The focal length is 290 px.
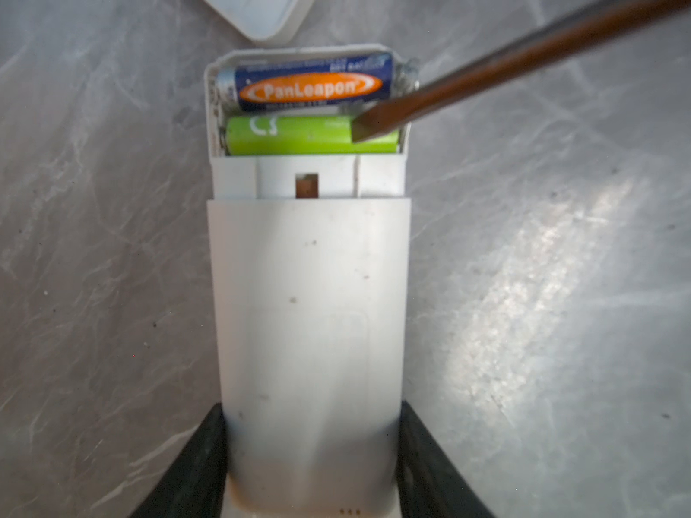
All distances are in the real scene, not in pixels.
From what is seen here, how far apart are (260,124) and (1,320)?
0.521 ft

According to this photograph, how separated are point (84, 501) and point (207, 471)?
0.434ft

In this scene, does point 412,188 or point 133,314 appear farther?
point 133,314

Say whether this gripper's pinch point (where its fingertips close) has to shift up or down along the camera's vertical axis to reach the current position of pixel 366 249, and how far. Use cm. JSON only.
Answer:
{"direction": "up", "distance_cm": 5.2}

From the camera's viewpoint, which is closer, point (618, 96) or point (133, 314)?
point (618, 96)

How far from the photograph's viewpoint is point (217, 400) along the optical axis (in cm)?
11.0

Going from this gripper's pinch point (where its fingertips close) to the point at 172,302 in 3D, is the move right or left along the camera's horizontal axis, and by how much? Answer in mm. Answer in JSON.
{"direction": "left", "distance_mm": 54}

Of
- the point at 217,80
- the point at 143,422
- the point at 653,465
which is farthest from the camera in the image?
the point at 143,422

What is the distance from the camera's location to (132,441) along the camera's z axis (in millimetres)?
120

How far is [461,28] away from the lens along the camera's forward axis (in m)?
0.079

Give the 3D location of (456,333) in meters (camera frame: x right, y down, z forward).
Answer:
(0.033, 0.021, 0.094)

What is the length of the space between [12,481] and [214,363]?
5.98 inches

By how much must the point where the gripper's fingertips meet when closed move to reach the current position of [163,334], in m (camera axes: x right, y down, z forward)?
(-0.060, -0.022, 0.013)

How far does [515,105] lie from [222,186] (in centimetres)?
7.9

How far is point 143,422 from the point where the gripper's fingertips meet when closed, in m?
0.081

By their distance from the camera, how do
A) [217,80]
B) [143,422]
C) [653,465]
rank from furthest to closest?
[143,422], [653,465], [217,80]

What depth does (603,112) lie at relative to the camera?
0.261 ft

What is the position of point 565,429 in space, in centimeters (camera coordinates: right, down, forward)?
(6.5, 4.7, 9.6)

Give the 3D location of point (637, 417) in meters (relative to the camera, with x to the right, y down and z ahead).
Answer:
(0.081, 0.041, 0.093)

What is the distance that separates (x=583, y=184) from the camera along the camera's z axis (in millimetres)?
83

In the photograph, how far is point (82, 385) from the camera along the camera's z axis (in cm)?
11.8

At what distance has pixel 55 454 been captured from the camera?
128 millimetres

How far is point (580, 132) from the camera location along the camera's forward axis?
0.265ft

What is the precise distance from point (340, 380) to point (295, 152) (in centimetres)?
5.8

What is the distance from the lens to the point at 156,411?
4.52 inches

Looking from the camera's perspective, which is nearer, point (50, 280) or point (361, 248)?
point (361, 248)

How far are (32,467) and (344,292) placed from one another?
194 millimetres
